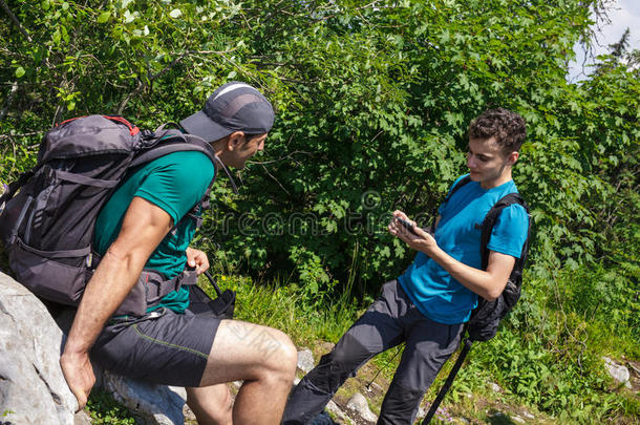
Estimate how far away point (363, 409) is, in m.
3.871
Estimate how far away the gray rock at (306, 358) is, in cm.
426.6
